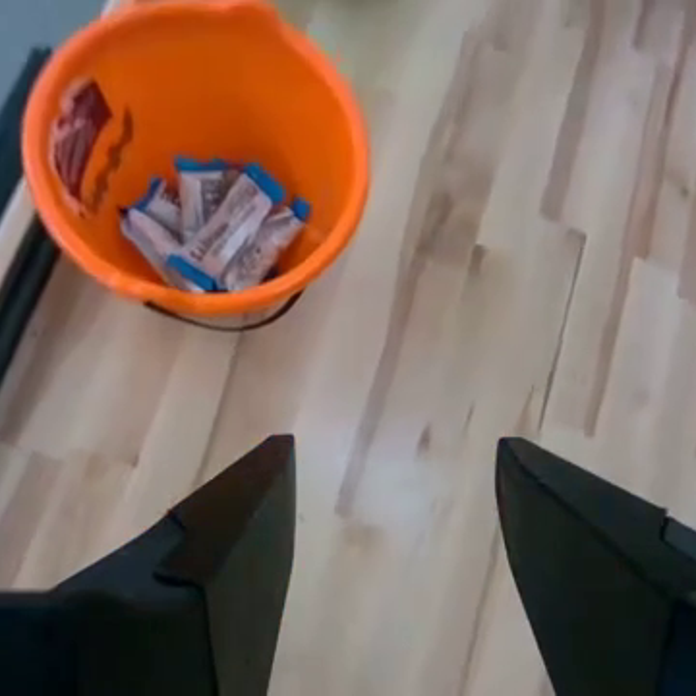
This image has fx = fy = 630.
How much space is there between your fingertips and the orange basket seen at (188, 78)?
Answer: about 32.4 centimetres
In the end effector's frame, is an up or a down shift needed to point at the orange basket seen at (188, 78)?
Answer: up
